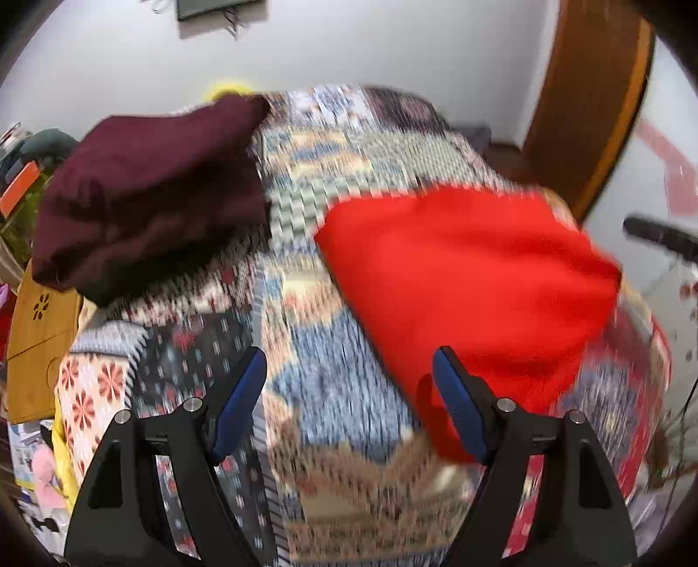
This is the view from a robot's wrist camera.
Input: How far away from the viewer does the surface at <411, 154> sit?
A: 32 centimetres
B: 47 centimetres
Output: B
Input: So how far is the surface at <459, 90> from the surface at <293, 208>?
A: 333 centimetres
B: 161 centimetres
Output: B
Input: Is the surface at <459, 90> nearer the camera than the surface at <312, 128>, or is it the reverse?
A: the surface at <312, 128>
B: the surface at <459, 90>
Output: A
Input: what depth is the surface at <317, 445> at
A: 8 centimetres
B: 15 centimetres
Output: B
